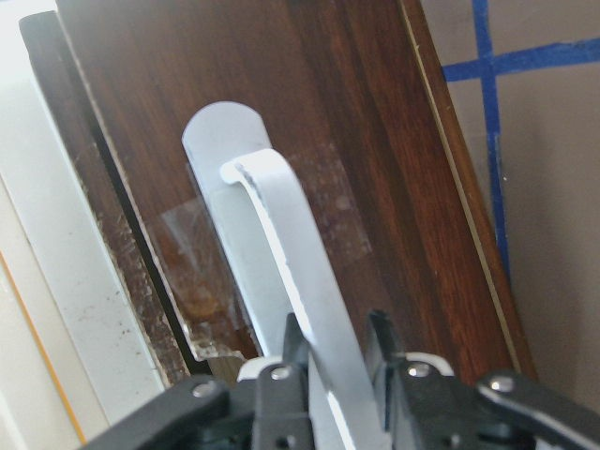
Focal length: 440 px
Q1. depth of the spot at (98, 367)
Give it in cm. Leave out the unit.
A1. 19.5

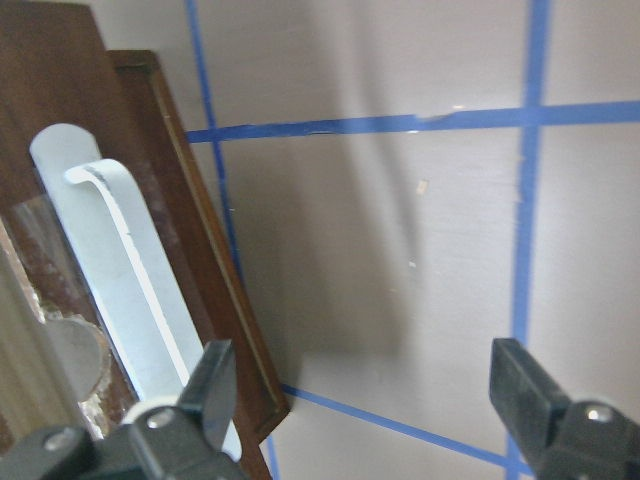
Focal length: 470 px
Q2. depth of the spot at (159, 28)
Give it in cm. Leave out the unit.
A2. 36.2

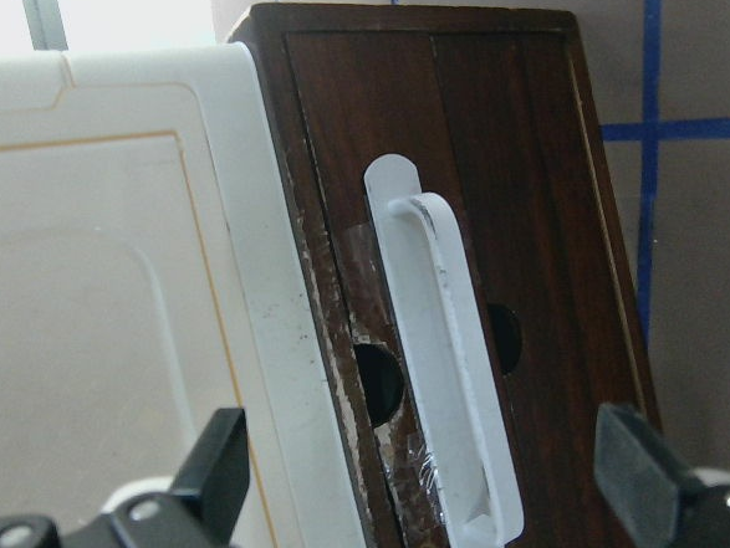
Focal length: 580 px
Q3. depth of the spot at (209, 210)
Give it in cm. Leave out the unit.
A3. 23.5

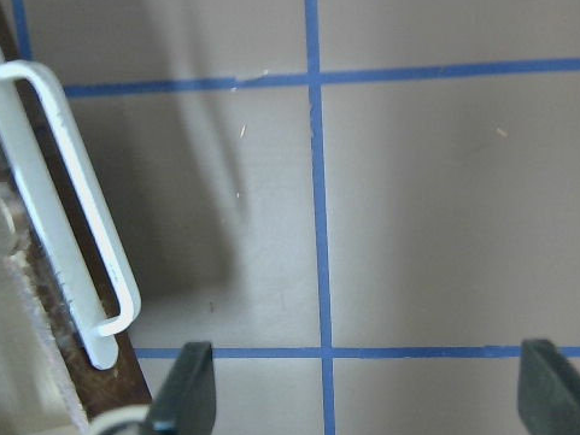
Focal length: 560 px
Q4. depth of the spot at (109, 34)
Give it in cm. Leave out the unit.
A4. 46.2

